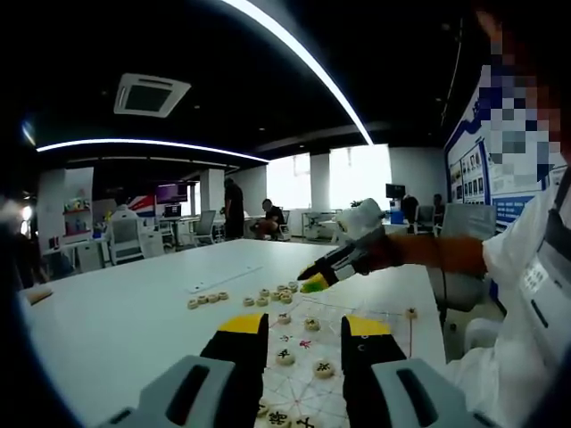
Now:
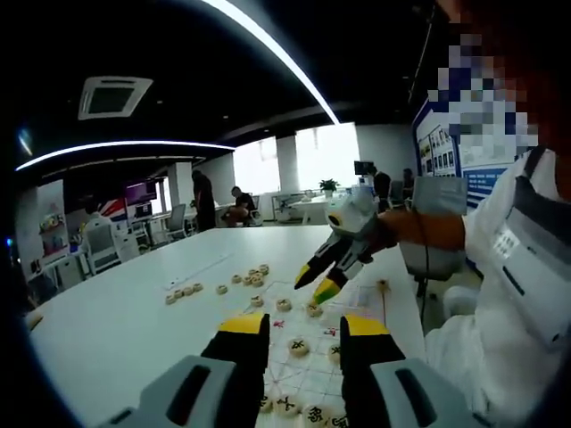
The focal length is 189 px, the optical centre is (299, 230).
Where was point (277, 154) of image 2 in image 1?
[309, 171]
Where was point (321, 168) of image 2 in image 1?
[353, 188]
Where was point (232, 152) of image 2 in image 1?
[266, 164]
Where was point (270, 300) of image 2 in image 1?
[298, 318]
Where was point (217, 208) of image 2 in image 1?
[246, 218]
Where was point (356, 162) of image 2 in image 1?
[388, 185]
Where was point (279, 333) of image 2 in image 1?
[305, 354]
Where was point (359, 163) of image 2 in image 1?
[391, 186]
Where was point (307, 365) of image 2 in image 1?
[330, 388]
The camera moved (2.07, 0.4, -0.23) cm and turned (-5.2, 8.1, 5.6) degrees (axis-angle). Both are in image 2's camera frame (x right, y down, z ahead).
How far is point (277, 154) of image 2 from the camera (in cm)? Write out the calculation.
Match in image 1: (309, 171)
Lens distortion: small
Without the rotation = (309, 171) rotated by (5.2, -8.1, -5.6) degrees = (275, 152)
Parallax in x = 275 - 277 = -2 px, too small to triangulate
Depth ≈ 497.2 cm
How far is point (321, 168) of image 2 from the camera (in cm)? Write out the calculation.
Match in image 1: (353, 188)
Lens distortion: small
Without the rotation = (353, 188) rotated by (5.2, -8.1, -5.6) degrees = (321, 167)
Parallax in y = 167 - 168 = -1 px, too small to triangulate
Depth ≈ 462.8 cm
